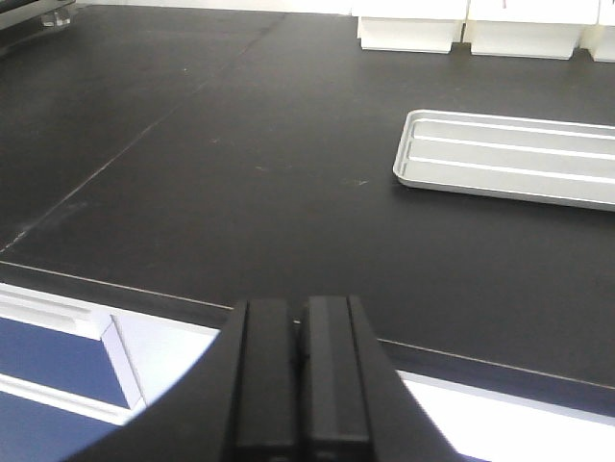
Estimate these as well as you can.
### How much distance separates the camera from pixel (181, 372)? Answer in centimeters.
~42.2 centimeters

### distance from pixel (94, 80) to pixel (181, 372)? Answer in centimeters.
~42.5 centimeters

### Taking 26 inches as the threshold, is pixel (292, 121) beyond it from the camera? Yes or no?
no

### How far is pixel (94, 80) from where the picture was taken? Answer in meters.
~0.642 meters

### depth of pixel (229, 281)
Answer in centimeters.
~32.0 centimeters

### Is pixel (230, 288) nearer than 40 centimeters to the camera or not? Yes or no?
yes

